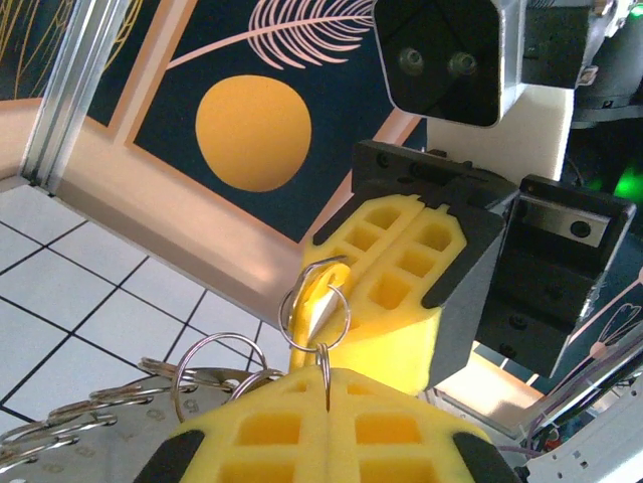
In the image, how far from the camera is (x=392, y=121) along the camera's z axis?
59.4cm

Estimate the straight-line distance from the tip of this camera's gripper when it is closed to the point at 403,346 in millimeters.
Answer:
27

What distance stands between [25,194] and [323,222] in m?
0.433

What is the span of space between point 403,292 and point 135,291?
19.54 inches

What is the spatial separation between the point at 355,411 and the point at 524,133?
114 millimetres

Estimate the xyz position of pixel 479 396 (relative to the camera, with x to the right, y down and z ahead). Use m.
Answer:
(0.323, 0.308, 0.796)

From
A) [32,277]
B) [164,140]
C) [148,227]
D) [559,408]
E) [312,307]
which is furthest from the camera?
[559,408]

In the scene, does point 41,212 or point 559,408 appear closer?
point 41,212

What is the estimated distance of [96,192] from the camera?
0.652 m

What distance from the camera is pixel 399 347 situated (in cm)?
10.8

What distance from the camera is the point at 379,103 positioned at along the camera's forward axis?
58.4cm

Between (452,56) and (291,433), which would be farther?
(452,56)

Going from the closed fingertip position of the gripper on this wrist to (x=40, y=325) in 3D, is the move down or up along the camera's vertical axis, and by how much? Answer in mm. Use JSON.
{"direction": "down", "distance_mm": 51}

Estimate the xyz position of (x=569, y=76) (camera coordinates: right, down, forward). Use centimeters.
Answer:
(7.0, -4.7, 11.0)

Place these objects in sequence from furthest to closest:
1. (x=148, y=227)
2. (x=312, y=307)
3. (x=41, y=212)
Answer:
(x=148, y=227) → (x=41, y=212) → (x=312, y=307)

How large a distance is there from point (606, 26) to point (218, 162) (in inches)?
22.66

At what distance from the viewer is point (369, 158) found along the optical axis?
0.168 meters

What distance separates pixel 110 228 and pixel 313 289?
2.163 feet

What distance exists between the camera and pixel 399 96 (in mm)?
141

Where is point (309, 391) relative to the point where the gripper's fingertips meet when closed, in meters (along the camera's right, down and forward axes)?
(-0.003, -0.005, -0.016)

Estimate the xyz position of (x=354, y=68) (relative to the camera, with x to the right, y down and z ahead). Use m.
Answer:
(0.049, -0.249, 0.566)

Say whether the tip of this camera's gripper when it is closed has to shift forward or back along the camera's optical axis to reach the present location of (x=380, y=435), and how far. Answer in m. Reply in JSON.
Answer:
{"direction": "back", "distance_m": 0.020}

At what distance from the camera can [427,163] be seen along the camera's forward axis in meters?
0.151

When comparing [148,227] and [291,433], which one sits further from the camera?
[148,227]

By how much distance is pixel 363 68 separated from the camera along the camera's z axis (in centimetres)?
56.5

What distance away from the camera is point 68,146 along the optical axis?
2.022 ft

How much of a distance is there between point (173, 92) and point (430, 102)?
55.0 cm
